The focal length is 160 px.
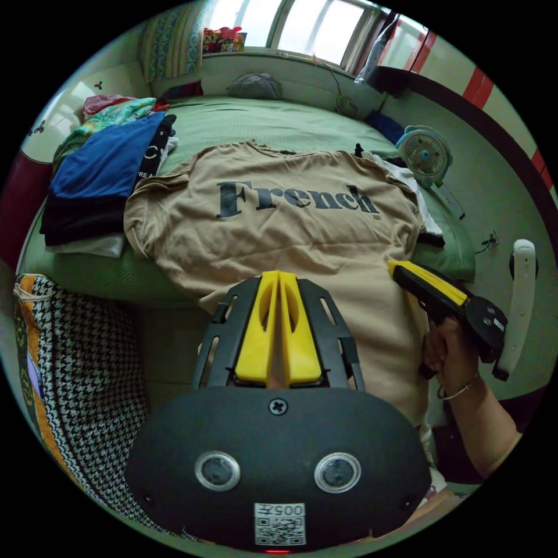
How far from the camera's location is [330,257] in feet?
0.974

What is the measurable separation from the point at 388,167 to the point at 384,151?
0.316 m

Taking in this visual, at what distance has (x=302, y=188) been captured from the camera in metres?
0.341

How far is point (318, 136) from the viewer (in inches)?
19.09

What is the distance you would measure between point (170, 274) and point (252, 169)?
0.964 feet

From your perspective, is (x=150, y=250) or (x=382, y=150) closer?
(x=150, y=250)

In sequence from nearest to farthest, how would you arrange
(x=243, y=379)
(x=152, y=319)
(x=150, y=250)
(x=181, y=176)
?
(x=243, y=379) → (x=150, y=250) → (x=181, y=176) → (x=152, y=319)

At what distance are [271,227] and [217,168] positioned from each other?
8.35 inches

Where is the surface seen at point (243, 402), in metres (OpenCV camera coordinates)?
(-0.013, 0.042, 0.047)

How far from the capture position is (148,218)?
0.762 feet

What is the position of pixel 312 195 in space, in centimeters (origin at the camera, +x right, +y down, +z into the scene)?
(6.9, -19.7, 33.4)

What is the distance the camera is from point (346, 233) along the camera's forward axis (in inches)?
12.25

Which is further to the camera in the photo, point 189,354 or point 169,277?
point 189,354

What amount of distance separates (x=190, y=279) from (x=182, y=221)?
11.2cm

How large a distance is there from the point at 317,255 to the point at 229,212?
183mm

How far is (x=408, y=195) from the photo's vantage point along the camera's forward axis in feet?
1.165

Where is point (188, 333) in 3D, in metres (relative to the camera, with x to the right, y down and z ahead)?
(-0.398, 0.217, 0.605)

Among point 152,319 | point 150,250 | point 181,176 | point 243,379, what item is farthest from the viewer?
point 152,319

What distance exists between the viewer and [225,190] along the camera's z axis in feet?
0.967

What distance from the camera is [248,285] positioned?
107mm

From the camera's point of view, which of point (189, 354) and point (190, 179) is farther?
point (189, 354)

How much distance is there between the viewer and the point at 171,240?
245 millimetres

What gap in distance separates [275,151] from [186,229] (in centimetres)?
33.8
